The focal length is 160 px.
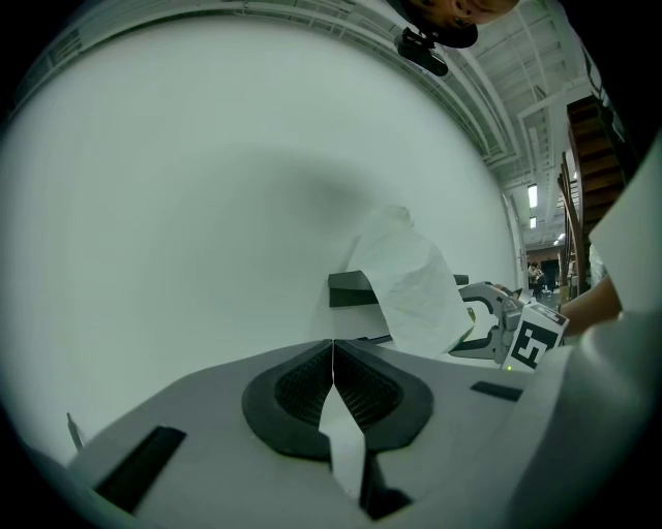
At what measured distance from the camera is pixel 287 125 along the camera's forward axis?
22.8 centimetres

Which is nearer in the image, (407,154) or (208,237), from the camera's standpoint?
(208,237)

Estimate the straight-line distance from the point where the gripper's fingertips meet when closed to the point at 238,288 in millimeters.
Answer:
146

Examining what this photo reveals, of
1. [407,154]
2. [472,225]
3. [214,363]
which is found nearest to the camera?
[214,363]

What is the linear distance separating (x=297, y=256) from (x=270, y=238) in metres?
0.045

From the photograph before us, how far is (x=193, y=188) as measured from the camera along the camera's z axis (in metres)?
0.161

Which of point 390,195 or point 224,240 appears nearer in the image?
point 224,240

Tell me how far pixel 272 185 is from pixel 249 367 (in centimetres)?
22.8

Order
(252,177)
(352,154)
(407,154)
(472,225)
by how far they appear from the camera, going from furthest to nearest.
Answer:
(472,225)
(407,154)
(352,154)
(252,177)

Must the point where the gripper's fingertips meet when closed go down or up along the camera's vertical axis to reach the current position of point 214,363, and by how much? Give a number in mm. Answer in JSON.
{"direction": "down", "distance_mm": 76}

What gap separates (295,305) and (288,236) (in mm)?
97

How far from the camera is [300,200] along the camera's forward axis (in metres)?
0.226

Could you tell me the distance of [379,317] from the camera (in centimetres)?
26.7

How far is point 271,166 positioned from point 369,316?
294mm

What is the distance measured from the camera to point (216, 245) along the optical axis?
0.566 ft

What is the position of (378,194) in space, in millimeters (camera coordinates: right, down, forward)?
(95, -142, 297)

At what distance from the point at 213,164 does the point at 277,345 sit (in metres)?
0.276

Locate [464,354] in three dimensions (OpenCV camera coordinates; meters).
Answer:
(0.231, 0.158, 0.199)

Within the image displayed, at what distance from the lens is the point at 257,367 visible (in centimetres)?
6.3

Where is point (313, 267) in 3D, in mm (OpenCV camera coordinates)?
(-26, 4, 225)

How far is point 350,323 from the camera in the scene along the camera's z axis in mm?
242

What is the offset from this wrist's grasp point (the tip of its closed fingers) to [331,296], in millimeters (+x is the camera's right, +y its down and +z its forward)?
(-8, -5, 120)

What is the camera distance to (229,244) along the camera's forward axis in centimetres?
17.9

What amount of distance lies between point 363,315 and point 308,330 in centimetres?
9.6

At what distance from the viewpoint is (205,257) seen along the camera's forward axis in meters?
0.165

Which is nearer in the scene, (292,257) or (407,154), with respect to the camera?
(292,257)

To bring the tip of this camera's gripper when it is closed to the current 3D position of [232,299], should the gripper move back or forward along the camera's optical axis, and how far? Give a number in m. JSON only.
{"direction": "forward", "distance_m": 0.065}
